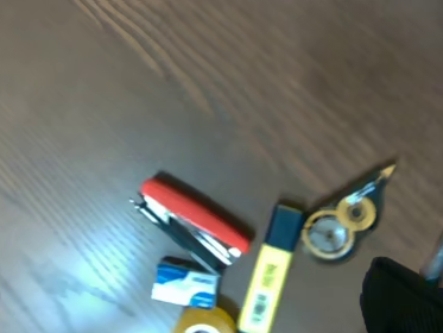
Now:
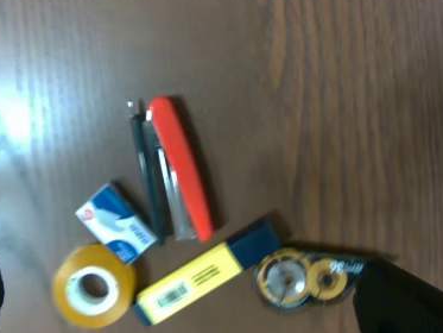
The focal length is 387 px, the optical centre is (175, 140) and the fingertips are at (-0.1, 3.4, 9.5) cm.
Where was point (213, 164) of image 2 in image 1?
[213, 195]
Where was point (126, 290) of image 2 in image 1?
[226, 327]
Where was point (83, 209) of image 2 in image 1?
[155, 290]
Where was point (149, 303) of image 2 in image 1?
[248, 326]
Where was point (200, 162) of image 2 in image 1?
[204, 200]
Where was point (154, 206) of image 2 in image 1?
[197, 254]
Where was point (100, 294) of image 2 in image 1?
out of view
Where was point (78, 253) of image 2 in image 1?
[176, 326]
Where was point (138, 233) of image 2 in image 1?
[202, 280]
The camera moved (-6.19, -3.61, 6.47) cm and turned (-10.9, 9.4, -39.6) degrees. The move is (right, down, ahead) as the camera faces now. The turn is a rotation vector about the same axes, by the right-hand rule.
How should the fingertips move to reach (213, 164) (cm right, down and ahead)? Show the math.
Match in image 1: (213, 195)
Lens distortion: small
Without the rotation = (213, 195) rotated by (10.9, -9.4, 39.6) degrees = (135, 117)
Disparity in x = 135 - 213 = -78 px
Pixels from centre = 135 - 175 = -40 px
Depth = (focal length * move right - pixels from centre * move ahead) / disparity = (387 * (-6.19) - (-40) * 6.47) / (-78) = (-2395.53 - (-258.8)) / (-78) = -2136.73 / (-78) = 27.4 cm
Right of the camera = (x - centre x) * depth / focal length = (213 - 175) * 27.4 / 387 = 2.7 cm
Down from the camera = (y - centre y) * depth / focal length = (164 - 140) * 27.4 / 387 = 1.7 cm
From the fingertips = (right, down, depth) - fingertips = (2.7, 1.7, 27.4) - (-0.1, 3.4, 9.5) = (2.8, -1.7, 17.9) cm
Between the fingers? no
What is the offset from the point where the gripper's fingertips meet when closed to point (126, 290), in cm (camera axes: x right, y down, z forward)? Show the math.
Match in image 1: (226, 327)
Lens distortion: small
Without the rotation = (226, 327) rotated by (10.9, -9.4, 39.6) degrees = (65, 220)
Disparity in y = 220 - 290 = -70 px
Pixels from centre = 220 - 140 = 80 px
Depth = (focal length * move down - pixels from centre * move ahead) / disparity = (387 * (-3.61) - 80 * 6.47) / (-70) = (-1397.07 - 517.6) / (-70) = -1914.67 / (-70) = 27.4 cm
Right of the camera = (x - centre x) * depth / focal length = (126 - 175) * 27.4 / 387 = -3.5 cm
Down from the camera = (y - centre y) * depth / focal length = (290 - 140) * 27.4 / 387 = 10.6 cm
From the fingertips = (right, down, depth) - fingertips = (-3.5, 10.6, 27.4) - (-0.1, 3.4, 9.5) = (-3.4, 7.2, 17.9) cm
Between the fingers? no
